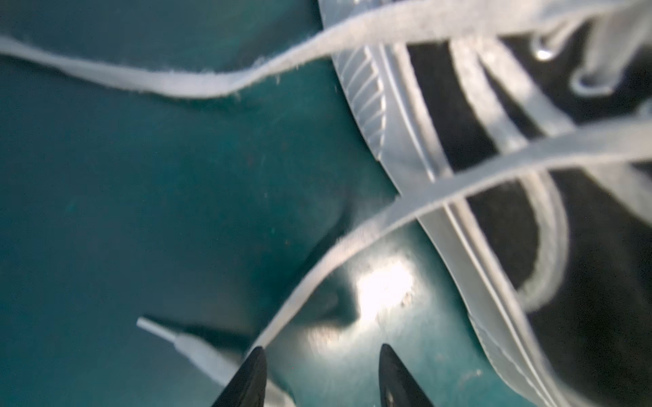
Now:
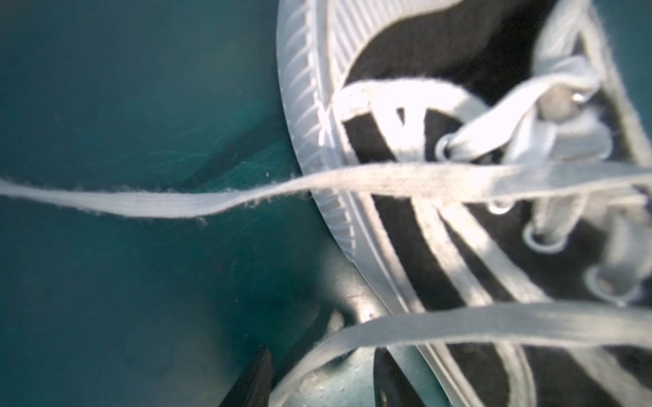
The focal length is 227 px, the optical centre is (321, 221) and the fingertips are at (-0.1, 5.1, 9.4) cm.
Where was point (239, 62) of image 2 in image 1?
out of view
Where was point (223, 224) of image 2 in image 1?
[254, 118]
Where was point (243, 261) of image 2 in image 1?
[272, 156]
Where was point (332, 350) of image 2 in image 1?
[354, 246]
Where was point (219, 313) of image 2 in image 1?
[249, 205]
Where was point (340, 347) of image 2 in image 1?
[363, 241]
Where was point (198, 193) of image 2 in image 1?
[231, 72]
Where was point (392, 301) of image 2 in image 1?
[418, 180]
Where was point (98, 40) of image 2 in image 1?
out of view
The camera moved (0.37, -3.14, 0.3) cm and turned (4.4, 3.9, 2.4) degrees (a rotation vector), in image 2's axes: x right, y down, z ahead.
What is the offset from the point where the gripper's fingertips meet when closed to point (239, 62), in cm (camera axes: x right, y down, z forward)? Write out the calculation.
In image 1: out of view, so can't triangulate
Depth ≈ 8.3 cm
Right of the camera ≈ -3.0 cm
Down from the camera ≈ -5.4 cm
Offset = (right, down, depth) - fingertips = (-3.0, -5.4, 8.3) - (-0.1, 5.1, 9.4) = (-2.9, -10.5, -1.1) cm
Between the fingers? no
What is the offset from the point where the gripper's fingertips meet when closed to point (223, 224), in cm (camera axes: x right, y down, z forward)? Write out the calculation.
In image 1: (254, 118)
Lens distortion: small, but non-square pixels can throw off triangulation
Depth ≈ 8.7 cm
Right of the camera = (x - centre x) × depth / focal length = (223 - 321) × 8.7 / 227 = -3.8 cm
Down from the camera = (y - centre y) × depth / focal length = (224 - 221) × 8.7 / 227 = 0.1 cm
Offset = (right, down, depth) - fingertips = (-3.8, 0.1, 8.7) - (-0.1, 5.1, 9.4) = (-3.7, -5.0, -0.7) cm
Between the fingers? no
